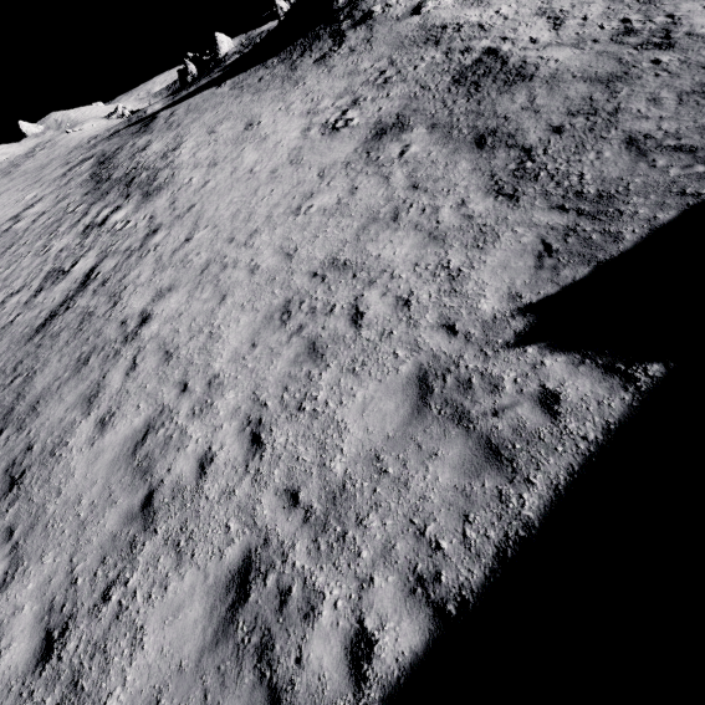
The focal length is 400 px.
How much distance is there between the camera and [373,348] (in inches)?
307

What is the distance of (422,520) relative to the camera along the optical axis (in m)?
5.25

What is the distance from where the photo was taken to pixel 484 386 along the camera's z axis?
21.1 ft

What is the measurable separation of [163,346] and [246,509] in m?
5.55

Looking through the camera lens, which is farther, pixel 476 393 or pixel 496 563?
pixel 476 393

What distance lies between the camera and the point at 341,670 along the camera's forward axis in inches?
171

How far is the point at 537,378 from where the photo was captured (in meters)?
6.19

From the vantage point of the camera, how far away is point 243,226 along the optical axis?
13.1 meters

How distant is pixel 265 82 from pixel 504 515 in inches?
1106

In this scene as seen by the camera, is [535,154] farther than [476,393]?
Yes

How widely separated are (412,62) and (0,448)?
21725 mm

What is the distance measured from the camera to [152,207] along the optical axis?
16782mm

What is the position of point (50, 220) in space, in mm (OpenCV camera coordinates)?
(-14957, -6495, 19688)

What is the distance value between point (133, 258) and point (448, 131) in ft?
38.0

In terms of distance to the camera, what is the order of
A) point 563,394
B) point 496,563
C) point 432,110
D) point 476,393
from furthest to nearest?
1. point 432,110
2. point 476,393
3. point 563,394
4. point 496,563

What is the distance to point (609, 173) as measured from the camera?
9.27 meters

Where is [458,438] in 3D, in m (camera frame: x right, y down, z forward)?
(1.58, 1.29, 5.93)

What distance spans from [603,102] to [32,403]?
1740 centimetres

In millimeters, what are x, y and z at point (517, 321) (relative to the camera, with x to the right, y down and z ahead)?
(2956, -543, 7183)

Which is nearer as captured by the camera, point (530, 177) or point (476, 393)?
point (476, 393)

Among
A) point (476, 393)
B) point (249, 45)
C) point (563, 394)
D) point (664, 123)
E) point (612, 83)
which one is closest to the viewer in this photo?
point (563, 394)

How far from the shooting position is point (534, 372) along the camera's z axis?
6296mm

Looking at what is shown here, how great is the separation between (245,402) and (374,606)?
4485mm
